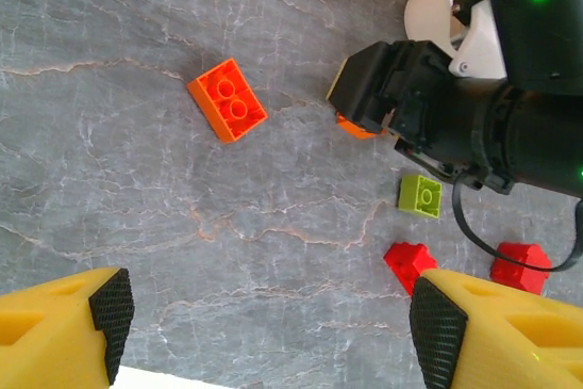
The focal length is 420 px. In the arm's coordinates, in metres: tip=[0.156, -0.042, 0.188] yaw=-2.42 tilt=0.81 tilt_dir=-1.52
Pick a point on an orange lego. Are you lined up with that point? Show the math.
Orange lego: at (222, 93)
Going straight down, the gripper lands at: (105, 235)
Error right in the picture ≈ 0.070 m
Error up in the picture ≈ 0.093 m
Picture right, in the arm's axes = (cos(yaw), sin(yaw)) = (cos(-2.42), sin(-2.42)) = (-0.751, -0.661)
Picture up, in the arm's axes = (-sin(yaw), cos(yaw)) = (0.661, -0.751)
Move = error right × picture right + error up × picture up = 0.070 × (-0.751, -0.661) + 0.093 × (0.661, -0.751) = (0.009, -0.116) m
Goal = tip + move = (0.156, -0.042) + (0.009, -0.116) = (0.165, -0.158) m
Distance to move = √(0.009² + (-0.116)²) = 0.116 m
Lined up (within 0.02 m)? 0.116 ≥ 0.02, so no
